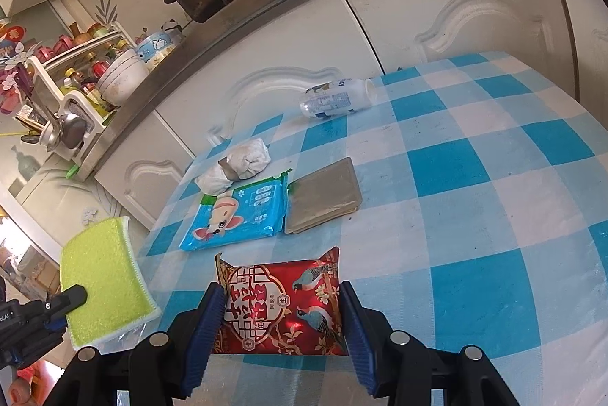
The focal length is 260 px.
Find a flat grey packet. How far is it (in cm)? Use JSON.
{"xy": [324, 197], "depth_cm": 19.6}
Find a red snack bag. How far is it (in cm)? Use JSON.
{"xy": [281, 306], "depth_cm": 11.0}
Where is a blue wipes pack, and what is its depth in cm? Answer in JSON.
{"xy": [239, 213], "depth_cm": 24.0}
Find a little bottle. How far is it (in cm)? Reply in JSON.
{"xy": [335, 99], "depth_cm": 27.1}
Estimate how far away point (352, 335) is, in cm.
8.9
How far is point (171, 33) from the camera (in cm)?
54.7
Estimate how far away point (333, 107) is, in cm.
28.3
